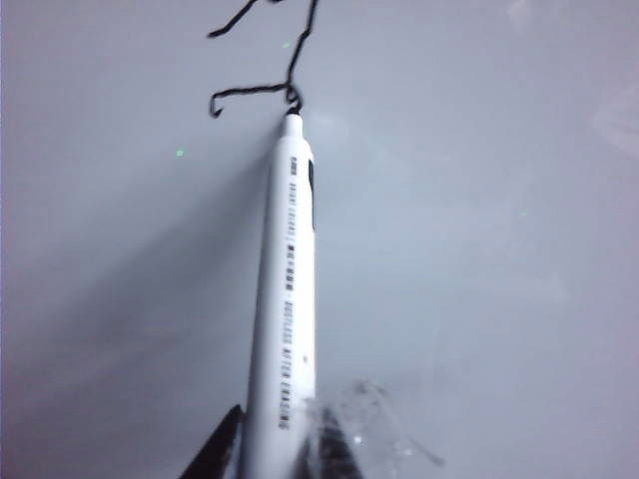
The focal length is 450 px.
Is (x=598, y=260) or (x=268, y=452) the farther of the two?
(x=598, y=260)

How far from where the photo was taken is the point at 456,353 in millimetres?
188

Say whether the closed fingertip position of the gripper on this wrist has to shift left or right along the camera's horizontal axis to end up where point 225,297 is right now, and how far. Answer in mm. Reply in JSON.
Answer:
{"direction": "left", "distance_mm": 35}

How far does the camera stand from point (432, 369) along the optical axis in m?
0.194

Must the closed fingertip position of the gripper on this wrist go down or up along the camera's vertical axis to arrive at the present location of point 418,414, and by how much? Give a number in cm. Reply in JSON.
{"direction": "down", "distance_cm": 4.3}

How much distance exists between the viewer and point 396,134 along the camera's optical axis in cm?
15.9

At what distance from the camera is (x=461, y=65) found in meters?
0.145

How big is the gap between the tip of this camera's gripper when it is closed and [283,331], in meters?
0.017

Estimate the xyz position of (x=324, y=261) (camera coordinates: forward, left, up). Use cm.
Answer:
(18.4, 0.0, -1.0)

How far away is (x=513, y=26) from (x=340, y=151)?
0.067m

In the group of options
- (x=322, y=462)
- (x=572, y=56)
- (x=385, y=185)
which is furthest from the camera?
(x=385, y=185)

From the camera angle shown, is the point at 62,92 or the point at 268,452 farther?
the point at 62,92

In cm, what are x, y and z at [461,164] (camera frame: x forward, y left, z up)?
(15.7, -4.7, 2.6)

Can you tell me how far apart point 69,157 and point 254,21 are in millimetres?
97

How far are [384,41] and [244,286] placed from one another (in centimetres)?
11.2

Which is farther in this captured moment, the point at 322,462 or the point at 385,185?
the point at 385,185

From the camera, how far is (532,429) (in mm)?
194

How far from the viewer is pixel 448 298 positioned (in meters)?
0.179

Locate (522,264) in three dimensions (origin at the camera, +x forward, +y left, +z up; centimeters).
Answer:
(16.6, -7.2, -1.0)

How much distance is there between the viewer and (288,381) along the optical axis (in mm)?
95

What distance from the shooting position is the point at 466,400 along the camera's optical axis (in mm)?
196

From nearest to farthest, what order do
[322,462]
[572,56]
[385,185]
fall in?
[322,462]
[572,56]
[385,185]

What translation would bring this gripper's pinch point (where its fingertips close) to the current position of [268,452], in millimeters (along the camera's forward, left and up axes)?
(-9, 2, -3)

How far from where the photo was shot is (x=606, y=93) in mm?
139

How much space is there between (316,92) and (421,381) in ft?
0.421

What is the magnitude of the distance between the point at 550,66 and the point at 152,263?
169 mm

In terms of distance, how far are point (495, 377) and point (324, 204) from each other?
0.101 metres
